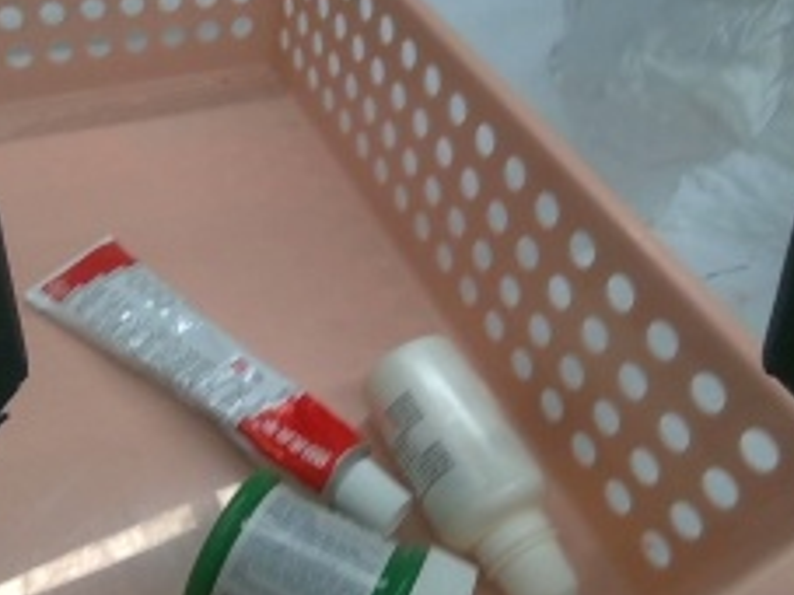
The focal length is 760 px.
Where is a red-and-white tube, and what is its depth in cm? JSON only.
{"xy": [197, 369], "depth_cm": 21.3}
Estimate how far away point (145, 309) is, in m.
0.227
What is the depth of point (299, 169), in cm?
29.6
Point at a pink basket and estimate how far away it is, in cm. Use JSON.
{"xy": [526, 222], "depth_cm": 20.3}
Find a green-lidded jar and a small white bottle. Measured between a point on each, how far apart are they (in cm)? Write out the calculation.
Green-lidded jar: at (327, 586), depth: about 15.3 cm
Small white bottle: at (456, 460), depth: about 18.7 cm
Difference across the image: about 3.5 cm
Depth difference = 18.7 - 15.3 = 3.4 cm
Distance = sqrt(difference across the image^2 + depth difference^2) = sqrt(3.5^2 + 3.4^2) = 4.9 cm
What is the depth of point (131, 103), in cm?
31.0
